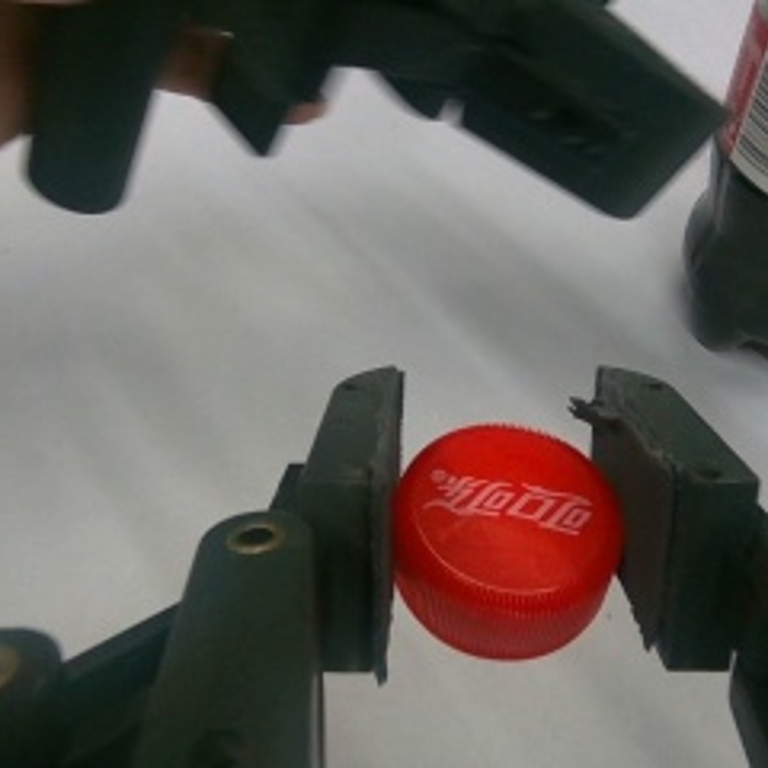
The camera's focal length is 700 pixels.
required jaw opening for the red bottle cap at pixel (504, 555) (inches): 1
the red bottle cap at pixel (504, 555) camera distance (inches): 3
